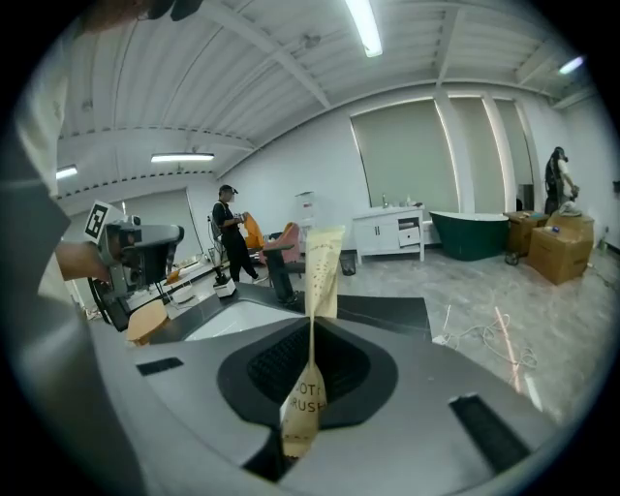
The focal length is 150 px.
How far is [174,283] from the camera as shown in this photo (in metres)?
2.273

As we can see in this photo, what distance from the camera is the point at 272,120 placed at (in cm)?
239.3

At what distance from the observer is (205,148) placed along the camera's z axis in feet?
8.353

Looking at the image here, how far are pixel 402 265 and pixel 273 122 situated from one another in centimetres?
358.8

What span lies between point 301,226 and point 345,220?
0.876m

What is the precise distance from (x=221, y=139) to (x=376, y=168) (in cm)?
306.4

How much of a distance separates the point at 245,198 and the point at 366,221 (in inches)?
132.46

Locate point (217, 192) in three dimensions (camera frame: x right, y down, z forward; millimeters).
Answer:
(-2988, -1695, 4185)

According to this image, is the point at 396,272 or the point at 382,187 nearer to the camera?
the point at 396,272

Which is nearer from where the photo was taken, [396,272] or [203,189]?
[396,272]

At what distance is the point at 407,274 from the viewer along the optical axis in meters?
1.690

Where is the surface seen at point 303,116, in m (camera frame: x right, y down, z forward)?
(-0.097, -2.449, 2.282)

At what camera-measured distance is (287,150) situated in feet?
9.580

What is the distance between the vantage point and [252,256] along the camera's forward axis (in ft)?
10.812

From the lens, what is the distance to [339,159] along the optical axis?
253.5cm

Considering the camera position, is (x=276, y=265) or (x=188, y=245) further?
(x=188, y=245)

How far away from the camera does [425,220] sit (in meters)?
2.200

